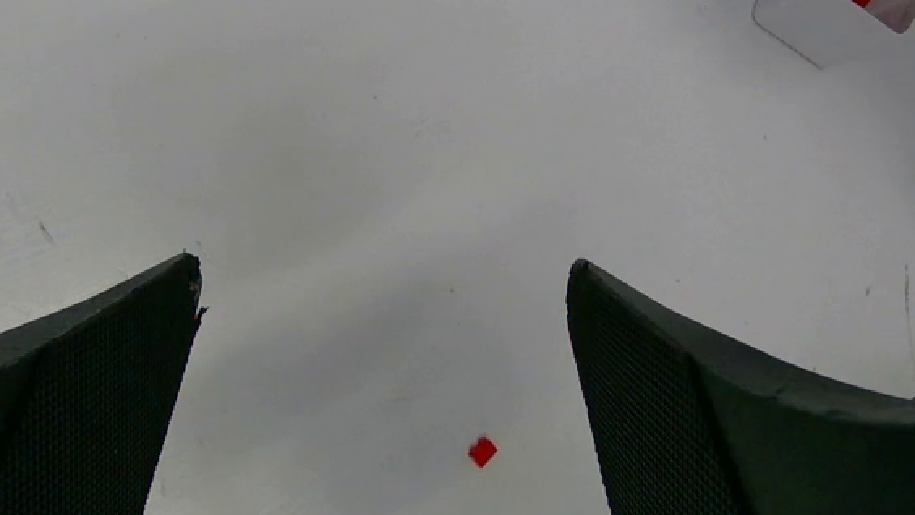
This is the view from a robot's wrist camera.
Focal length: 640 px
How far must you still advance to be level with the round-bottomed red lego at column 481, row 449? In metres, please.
Looks like 0.049 m.

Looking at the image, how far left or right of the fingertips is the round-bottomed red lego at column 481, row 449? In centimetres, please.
Approximately 5.3 cm right.

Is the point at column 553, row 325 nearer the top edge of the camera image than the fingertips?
No.

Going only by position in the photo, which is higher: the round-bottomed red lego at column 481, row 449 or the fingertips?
The fingertips are higher in the photo.

